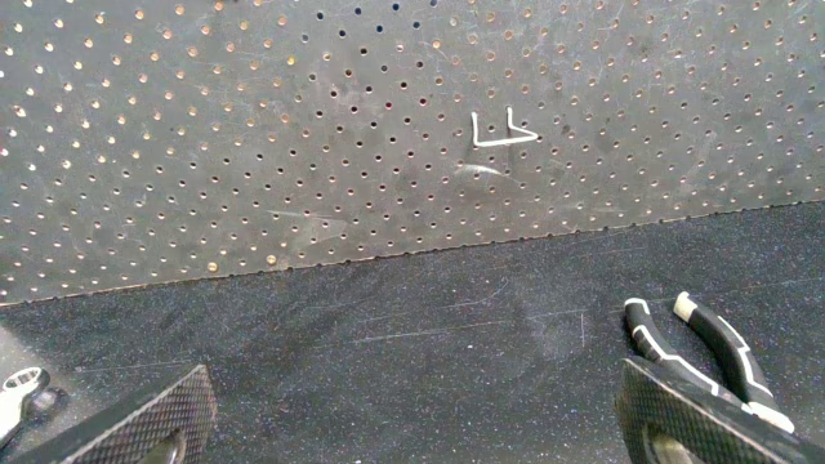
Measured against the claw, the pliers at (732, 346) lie right.
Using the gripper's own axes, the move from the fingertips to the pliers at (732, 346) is 18.6 cm right, 9.4 cm down and 13.0 cm forward.
